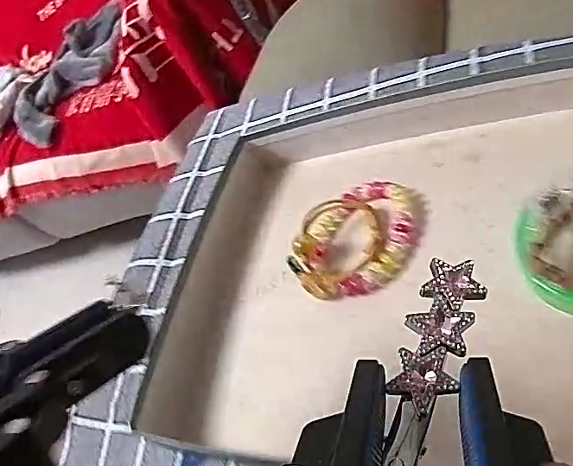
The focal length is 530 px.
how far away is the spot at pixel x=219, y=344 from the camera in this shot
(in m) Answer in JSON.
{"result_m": 0.31}
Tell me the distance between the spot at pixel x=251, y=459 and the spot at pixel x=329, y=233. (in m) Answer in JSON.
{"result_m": 0.13}
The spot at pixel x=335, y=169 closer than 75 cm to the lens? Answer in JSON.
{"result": true}
